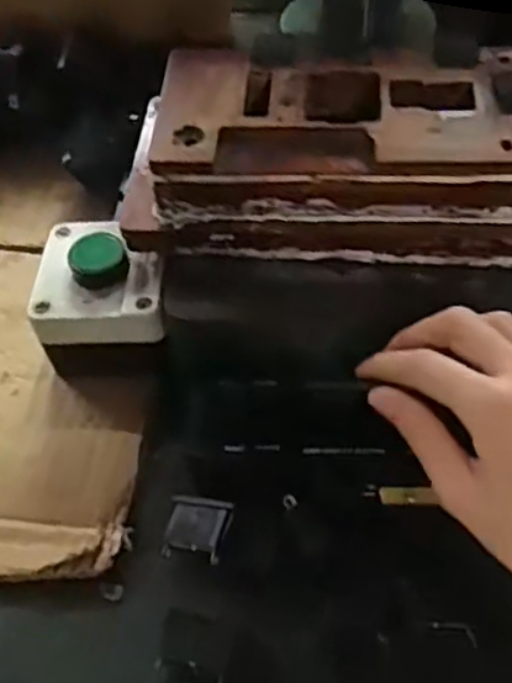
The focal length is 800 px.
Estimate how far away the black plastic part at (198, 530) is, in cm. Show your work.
Edges: (222, 501), (211, 564)
Actual span: about 3.0 cm
Span in the image = sqrt((222 - 211)^2 + (564 - 501)^2) = 64 px
Distance from the camera = focal length * actual span / span in the image = 800 * 3.0 / 64 = 37.5 cm
